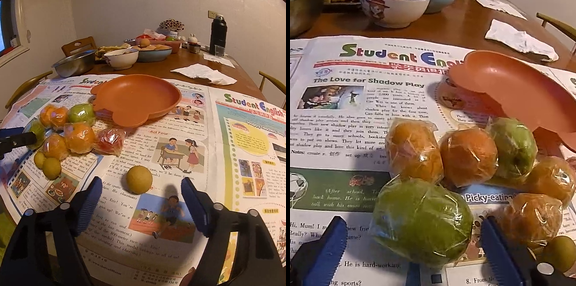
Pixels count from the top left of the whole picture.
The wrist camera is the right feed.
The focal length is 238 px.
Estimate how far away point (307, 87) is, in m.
0.211
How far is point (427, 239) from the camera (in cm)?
10.8
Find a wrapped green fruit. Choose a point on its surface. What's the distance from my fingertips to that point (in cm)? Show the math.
Where the fingertips would meet: pixel (411, 225), depth ≈ 13.1 cm
Wrapped green fruit: pixel (422, 220), depth ≈ 11.0 cm
Ahead = object depth - fingertip depth = 11.0 - 13.1 = -2.1 cm
Right of the fingertips ≈ 0.5 cm
Down from the fingertips ≈ -0.8 cm
Total distance = √(ahead² + right² + down²) = √((-2.1)² + 0.5² + (-0.8)²) = 2.3 cm
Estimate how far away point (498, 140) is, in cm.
15.9
